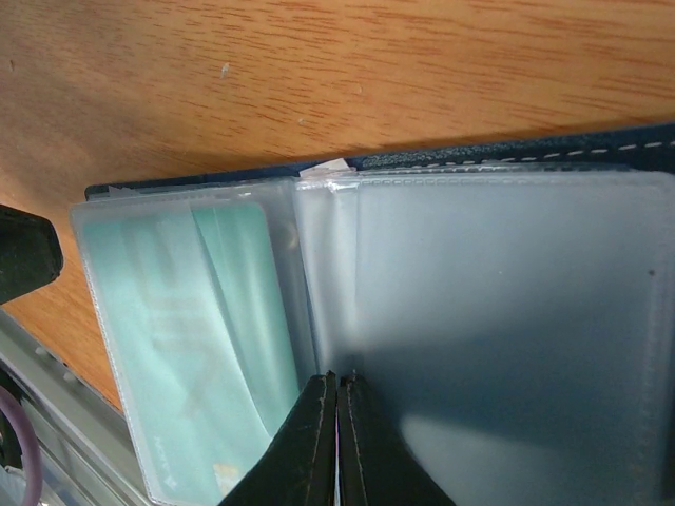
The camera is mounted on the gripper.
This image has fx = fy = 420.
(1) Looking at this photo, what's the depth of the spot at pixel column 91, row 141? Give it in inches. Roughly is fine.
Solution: 5
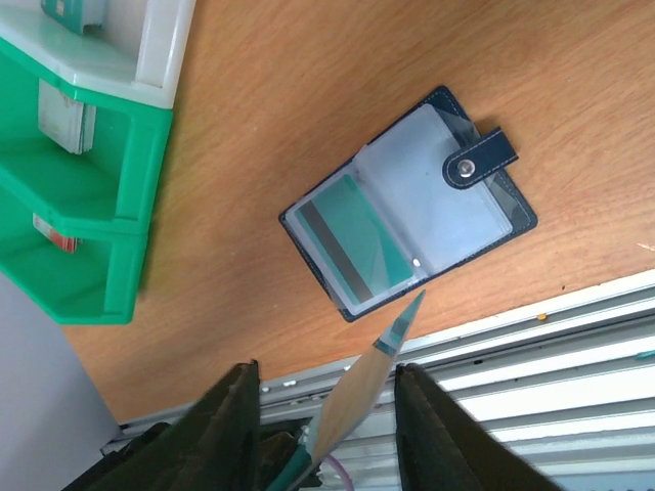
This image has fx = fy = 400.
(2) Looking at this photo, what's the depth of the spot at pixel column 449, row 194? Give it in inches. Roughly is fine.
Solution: 10
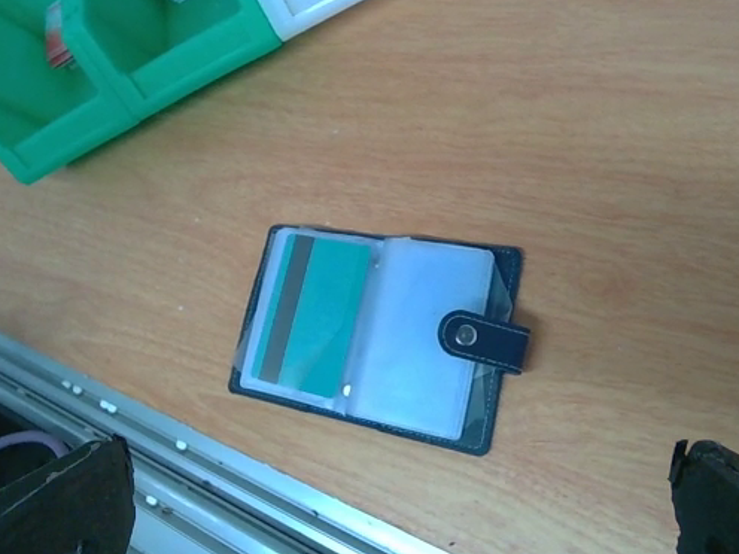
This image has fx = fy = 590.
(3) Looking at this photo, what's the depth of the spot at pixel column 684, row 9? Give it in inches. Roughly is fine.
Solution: 11
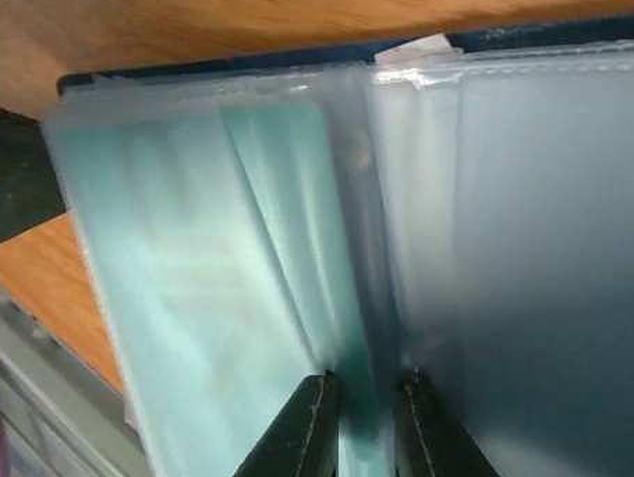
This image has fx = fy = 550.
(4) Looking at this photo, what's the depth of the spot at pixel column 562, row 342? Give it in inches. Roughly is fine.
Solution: 3
